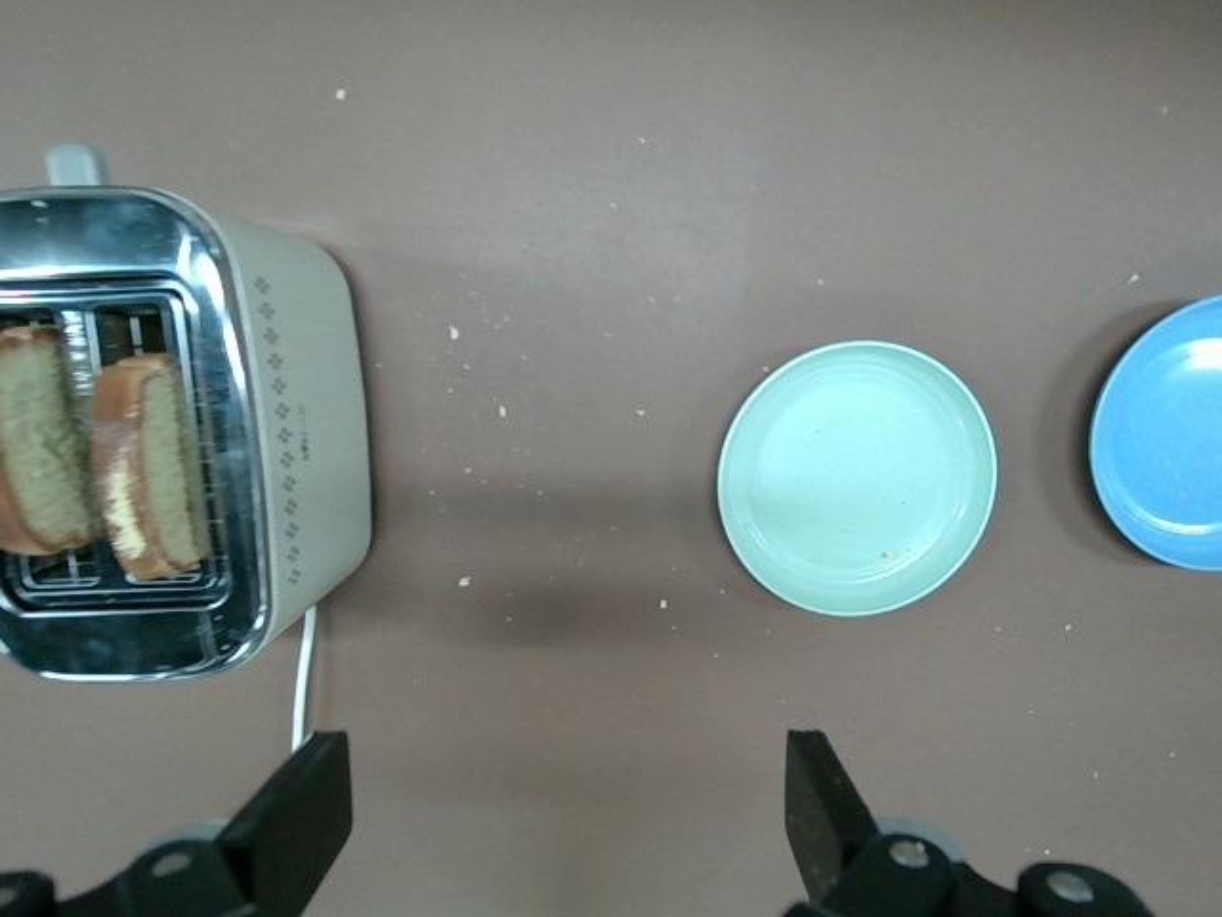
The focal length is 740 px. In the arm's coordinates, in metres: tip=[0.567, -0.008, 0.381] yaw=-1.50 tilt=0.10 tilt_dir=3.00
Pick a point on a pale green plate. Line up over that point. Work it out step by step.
Pale green plate: pixel (860, 459)
Spot straight below the gripper: (613, 454)
Gap right in the image ≈ 0.179 m
Gap up in the image ≈ -0.006 m
Image right, in the arm's axes = (cos(yaw), sin(yaw)) = (cos(-1.50), sin(-1.50)) = (0.071, -0.997)
Image up, in the arm's axes = (-sin(yaw), cos(yaw)) = (0.997, 0.071)
Move = gap right × image right + gap up × image up = 0.179 × (0.071, -0.997) + (-0.006) × (0.997, 0.071) = (0.007, -0.179) m
Goal = tip + move = (0.567, -0.008) + (0.007, -0.179) = (0.574, -0.187) m
Length of the move = √(0.007² + (-0.179)²) = 0.179 m
Already lined up (within 0.02 m)? 0.179 ≥ 0.02, so no
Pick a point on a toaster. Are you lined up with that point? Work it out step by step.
Toaster: pixel (138, 272)
Spot straight below the gripper: (613, 454)
Gap right in the image ≈ -0.217 m
Gap up in the image ≈ 0.123 m
Image right, in the arm's axes = (cos(yaw), sin(yaw)) = (cos(-1.50), sin(-1.50)) = (0.071, -0.997)
Image up, in the arm's axes = (-sin(yaw), cos(yaw)) = (0.997, 0.071)
Move = gap right × image right + gap up × image up = -0.217 × (0.071, -0.997) + 0.123 × (0.997, 0.071) = (0.107, 0.225) m
Goal = tip + move = (0.567, -0.008) + (0.107, 0.225) = (0.674, 0.217) m
Length of the move = √(0.107² + 0.225²) = 0.249 m
Lined up (within 0.02 m)? 0.249 ≥ 0.02, so no
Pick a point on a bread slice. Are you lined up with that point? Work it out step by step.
Bread slice: pixel (146, 463)
Spot straight below the gripper: (613, 454)
Gap right in the image ≈ -0.200 m
Gap up in the image ≈ 0.038 m
Image right, in the arm's axes = (cos(yaw), sin(yaw)) = (cos(-1.50), sin(-1.50)) = (0.071, -0.997)
Image up, in the arm's axes = (-sin(yaw), cos(yaw)) = (0.997, 0.071)
Move = gap right × image right + gap up × image up = -0.200 × (0.071, -0.997) + 0.038 × (0.997, 0.071) = (0.024, 0.202) m
Goal = tip + move = (0.567, -0.008) + (0.024, 0.202) = (0.591, 0.194) m
Length of the move = √(0.024² + 0.202²) = 0.203 m
Lined up (within 0.02 m)? 0.203 ≥ 0.02, so no
